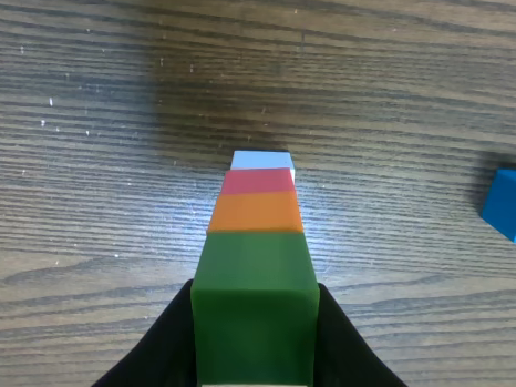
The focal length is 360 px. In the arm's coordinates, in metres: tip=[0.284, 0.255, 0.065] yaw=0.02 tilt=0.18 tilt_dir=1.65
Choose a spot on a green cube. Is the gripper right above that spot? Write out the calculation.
Green cube: pixel (256, 287)
Where the gripper would land: (252, 302)
Gap right in the picture ≈ 0.001 m
Gap up in the picture ≈ 0.018 m
Picture right, in the arm's axes = (cos(yaw), sin(yaw)) = (cos(0.02), sin(0.02)) = (1.000, 0.020)
Picture up, in the arm's axes = (-sin(yaw), cos(yaw)) = (-0.020, 1.000)
Move = gap right · picture right + gap up · picture up = 0.001 · (1.000, 0.020) + 0.018 · (-0.020, 1.000) = (0.001, 0.018) m
Goal = tip + move = (0.284, 0.255) + (0.001, 0.018) = (0.285, 0.273) m
Length of the move = √(0.001² + 0.018²) = 0.018 m
Lined up (within 0.02 m)? 0.018 < 0.02, so yes
